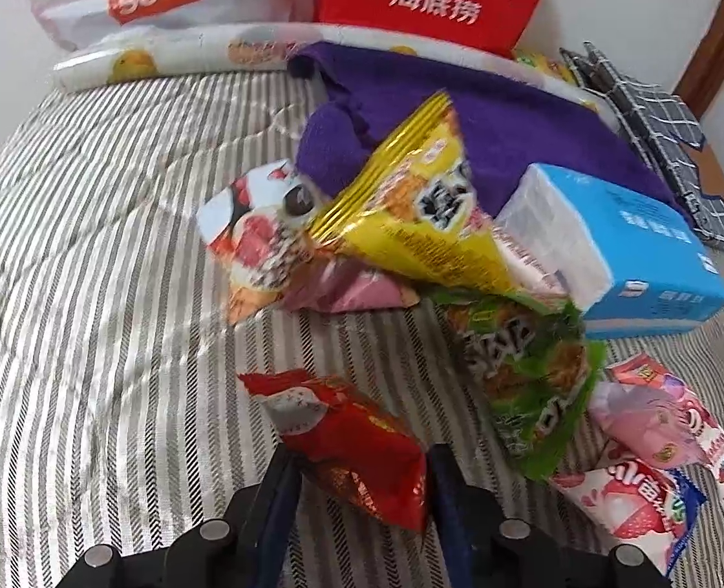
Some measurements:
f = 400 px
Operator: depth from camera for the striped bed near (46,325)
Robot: 5.6 inches from the camera.
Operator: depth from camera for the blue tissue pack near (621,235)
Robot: 6.6 inches from the camera.
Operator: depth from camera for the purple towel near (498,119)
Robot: 13.5 inches from the camera.
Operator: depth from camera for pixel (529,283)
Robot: 6.2 inches from the camera.
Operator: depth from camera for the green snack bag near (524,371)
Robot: 5.3 inches from the camera.
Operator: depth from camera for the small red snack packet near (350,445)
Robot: 3.7 inches from the camera.
